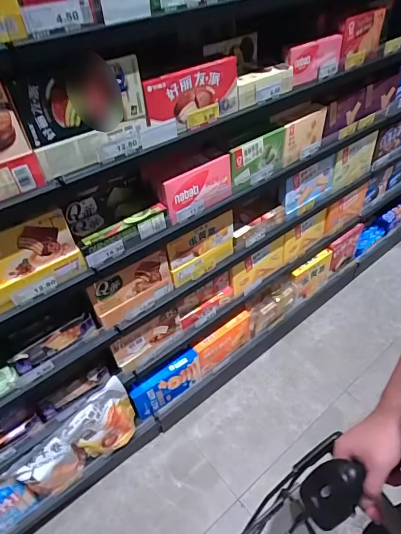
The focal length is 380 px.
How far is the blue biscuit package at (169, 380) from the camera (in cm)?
130.7
